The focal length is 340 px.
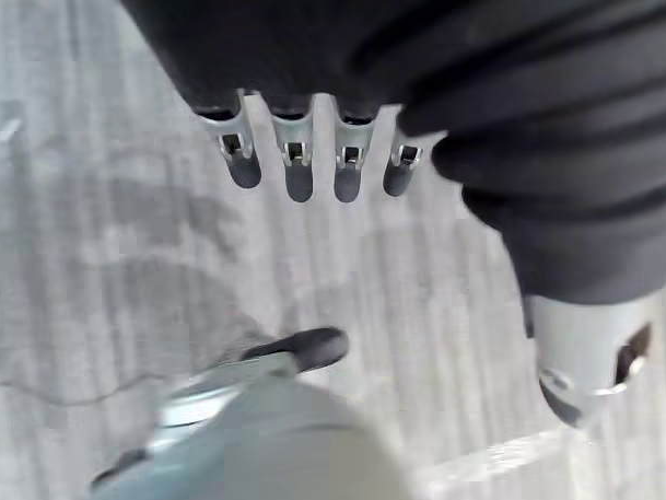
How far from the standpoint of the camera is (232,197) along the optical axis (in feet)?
1.901

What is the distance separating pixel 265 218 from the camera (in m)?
0.585

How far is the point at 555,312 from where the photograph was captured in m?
0.077

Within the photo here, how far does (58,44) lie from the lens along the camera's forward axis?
0.553m

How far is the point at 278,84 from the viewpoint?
0.086 metres

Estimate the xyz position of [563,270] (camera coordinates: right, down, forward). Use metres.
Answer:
(0.046, 0.004, 0.069)

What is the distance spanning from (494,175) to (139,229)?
23.60 inches

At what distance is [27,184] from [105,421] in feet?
1.266

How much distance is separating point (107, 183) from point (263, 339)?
1.145 ft

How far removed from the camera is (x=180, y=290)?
0.562 m

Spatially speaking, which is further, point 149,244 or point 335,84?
point 149,244

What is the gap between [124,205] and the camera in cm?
55.7

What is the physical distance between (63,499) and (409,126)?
28.67 inches

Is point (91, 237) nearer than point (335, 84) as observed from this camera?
No

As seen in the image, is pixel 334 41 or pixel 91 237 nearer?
pixel 334 41

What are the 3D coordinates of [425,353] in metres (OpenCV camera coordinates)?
(0.168, 0.188, 0.606)

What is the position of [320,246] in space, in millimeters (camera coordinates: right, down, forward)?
(-21, -5, 594)

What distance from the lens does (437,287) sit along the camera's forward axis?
24.30 inches

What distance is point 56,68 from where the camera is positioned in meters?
0.552

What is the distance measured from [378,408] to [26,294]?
1.933 ft

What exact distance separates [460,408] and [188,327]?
0.502 m
